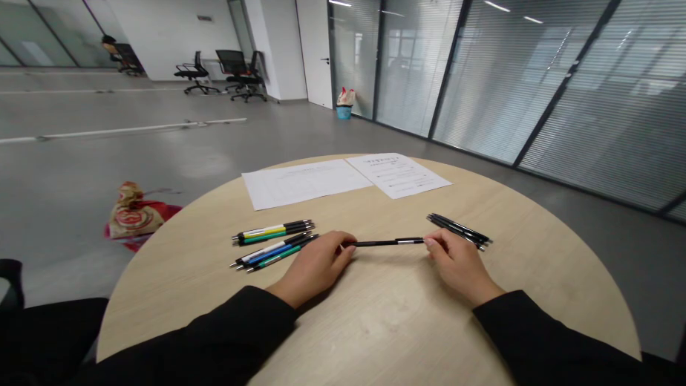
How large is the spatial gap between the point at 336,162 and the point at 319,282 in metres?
0.525

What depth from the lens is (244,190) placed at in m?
0.635

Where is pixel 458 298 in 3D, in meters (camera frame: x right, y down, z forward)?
(0.179, 0.216, 0.354)

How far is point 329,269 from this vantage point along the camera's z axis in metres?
0.356

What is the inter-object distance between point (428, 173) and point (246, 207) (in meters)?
0.511

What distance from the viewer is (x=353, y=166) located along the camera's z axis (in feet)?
2.436

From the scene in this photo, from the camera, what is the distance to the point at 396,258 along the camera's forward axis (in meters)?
0.431

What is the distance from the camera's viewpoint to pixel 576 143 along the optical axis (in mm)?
2223

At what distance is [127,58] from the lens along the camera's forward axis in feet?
24.001

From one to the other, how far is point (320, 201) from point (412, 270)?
0.296m

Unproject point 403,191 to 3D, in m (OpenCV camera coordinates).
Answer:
(0.165, -0.005, 0.616)

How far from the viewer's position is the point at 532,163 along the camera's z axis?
2.211 metres

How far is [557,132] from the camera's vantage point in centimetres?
227.0

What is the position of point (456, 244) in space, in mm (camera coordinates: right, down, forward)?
(169, 101, 334)

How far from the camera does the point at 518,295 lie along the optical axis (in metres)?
0.298
